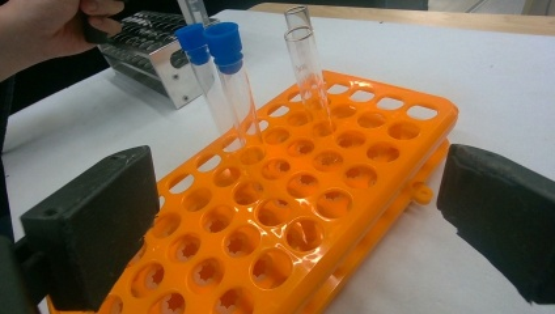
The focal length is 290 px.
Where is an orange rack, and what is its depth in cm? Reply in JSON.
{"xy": [280, 211], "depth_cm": 15.5}
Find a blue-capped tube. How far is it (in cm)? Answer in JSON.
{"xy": [190, 35], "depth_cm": 15.5}
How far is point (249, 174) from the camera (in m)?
0.18
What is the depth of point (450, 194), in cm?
8.1
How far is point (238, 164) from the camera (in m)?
0.18
